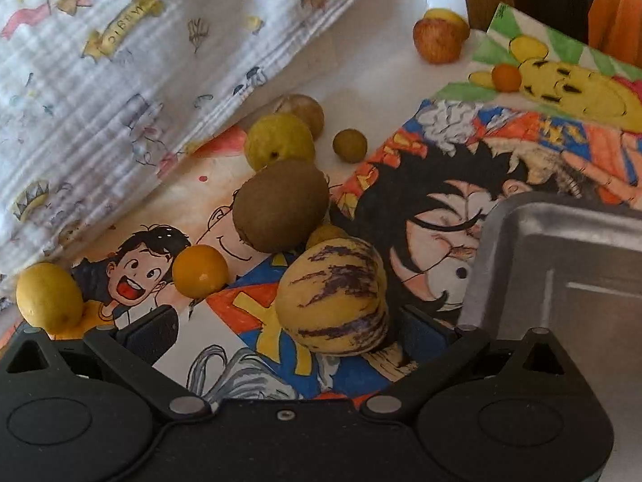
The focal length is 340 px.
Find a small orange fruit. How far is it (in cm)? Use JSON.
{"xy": [201, 273], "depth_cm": 19.3}
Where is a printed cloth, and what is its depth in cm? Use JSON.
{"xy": [86, 49], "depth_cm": 17.5}
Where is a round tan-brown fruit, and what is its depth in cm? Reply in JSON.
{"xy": [281, 206], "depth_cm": 18.3}
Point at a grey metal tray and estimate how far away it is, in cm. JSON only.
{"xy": [555, 263], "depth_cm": 13.6}
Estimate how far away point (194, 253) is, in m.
0.20
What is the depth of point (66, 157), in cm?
20.0
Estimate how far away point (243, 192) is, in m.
0.20
